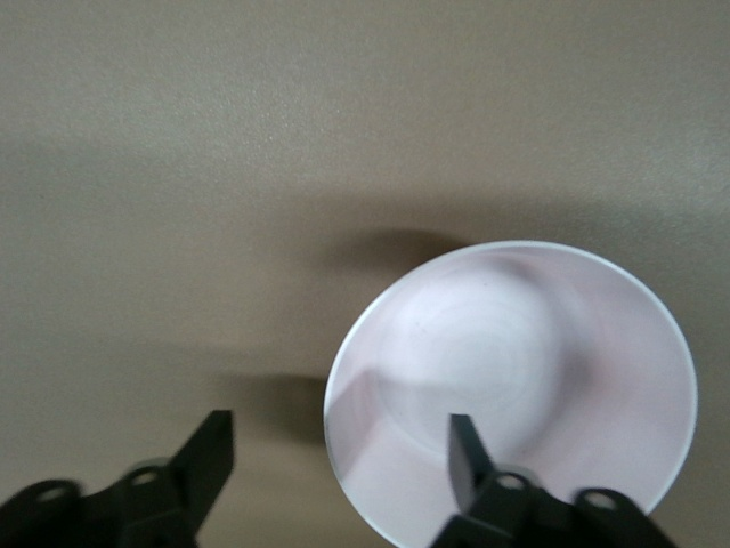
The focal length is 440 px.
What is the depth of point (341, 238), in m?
0.176
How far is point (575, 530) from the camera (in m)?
0.099
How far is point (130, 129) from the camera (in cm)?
16.8
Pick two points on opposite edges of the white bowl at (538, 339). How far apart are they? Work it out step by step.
Actual size ≈ 12.0 cm
Edges: (325, 415), (690, 358)
Size in pixels = √((690 − 325)² + (415 − 358)²) = 369 px
